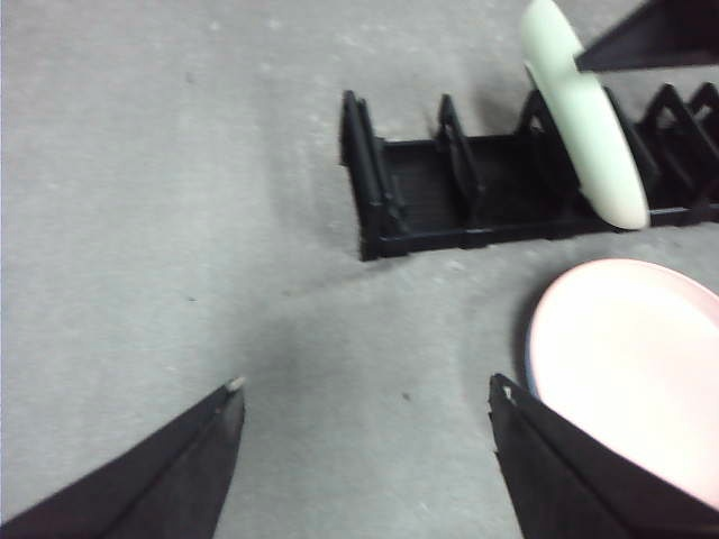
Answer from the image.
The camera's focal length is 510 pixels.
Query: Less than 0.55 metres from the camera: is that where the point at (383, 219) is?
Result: yes
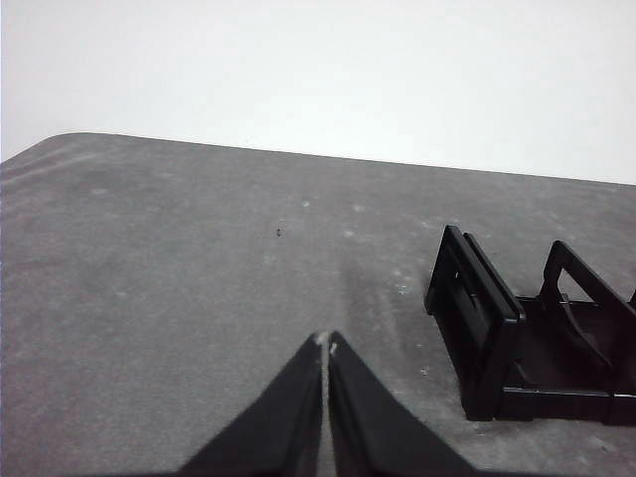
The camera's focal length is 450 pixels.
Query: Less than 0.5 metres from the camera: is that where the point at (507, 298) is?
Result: yes
